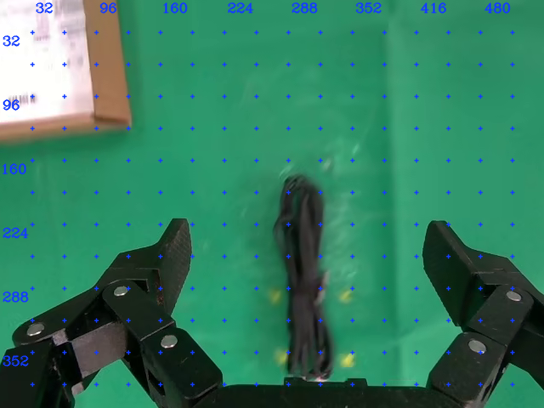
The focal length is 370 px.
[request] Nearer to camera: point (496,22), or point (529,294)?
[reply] point (529,294)
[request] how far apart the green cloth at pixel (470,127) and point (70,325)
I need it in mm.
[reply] ~295 mm
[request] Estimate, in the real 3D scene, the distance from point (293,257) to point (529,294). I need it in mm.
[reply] ~225 mm
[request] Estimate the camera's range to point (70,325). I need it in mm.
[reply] ~96 mm
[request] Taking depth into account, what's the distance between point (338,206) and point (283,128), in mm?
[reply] ~81 mm
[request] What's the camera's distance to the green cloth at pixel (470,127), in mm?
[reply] ~284 mm
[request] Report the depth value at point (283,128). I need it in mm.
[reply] ~312 mm
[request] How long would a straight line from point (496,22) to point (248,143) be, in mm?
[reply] ~214 mm
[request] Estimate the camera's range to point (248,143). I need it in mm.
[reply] ~319 mm
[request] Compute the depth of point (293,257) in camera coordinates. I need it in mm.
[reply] ~319 mm
